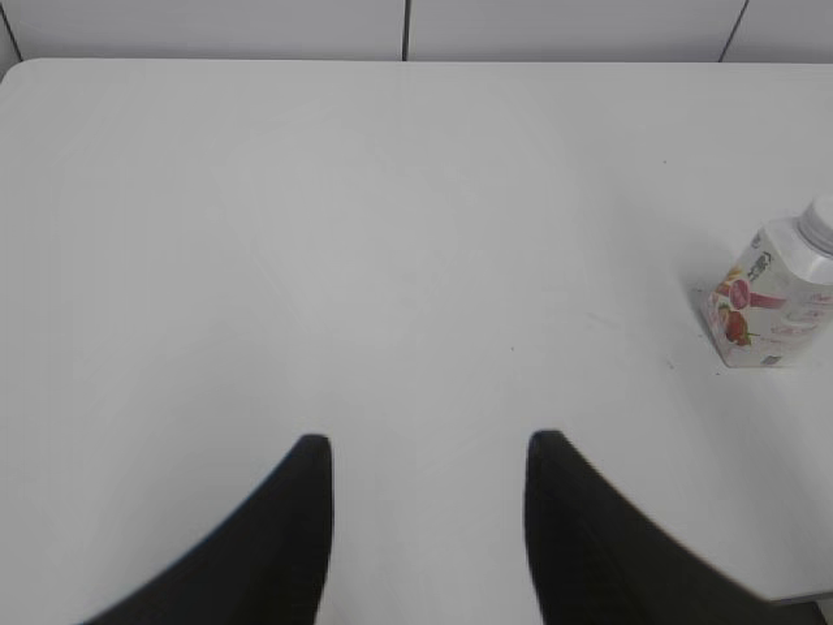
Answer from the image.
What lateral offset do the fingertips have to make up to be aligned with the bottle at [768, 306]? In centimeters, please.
Right: 20.6 cm.
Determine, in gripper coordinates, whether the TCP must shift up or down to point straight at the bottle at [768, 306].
Down.
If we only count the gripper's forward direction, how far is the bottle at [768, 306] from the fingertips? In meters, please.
0.260 m.
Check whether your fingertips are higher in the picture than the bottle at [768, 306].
No.
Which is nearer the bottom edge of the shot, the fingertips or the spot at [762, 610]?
The spot at [762, 610].
